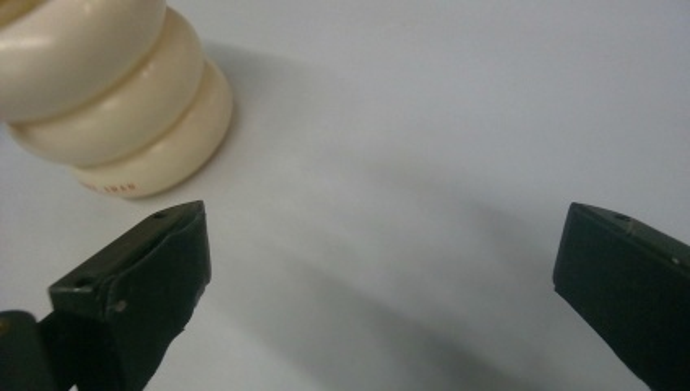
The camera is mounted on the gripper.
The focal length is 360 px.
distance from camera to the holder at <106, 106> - 15.0 centimetres
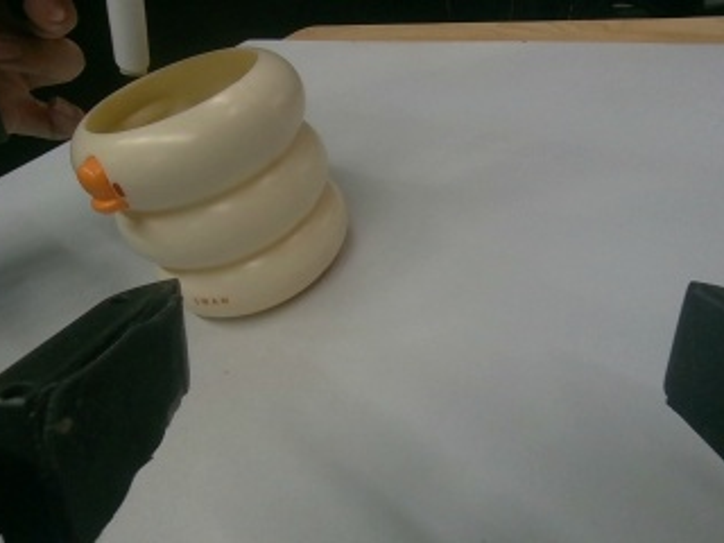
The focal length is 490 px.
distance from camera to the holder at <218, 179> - 18.8 centimetres
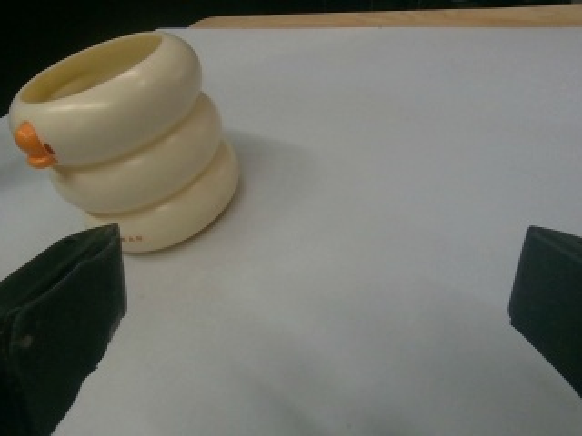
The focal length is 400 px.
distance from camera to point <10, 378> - 5.6 centimetres
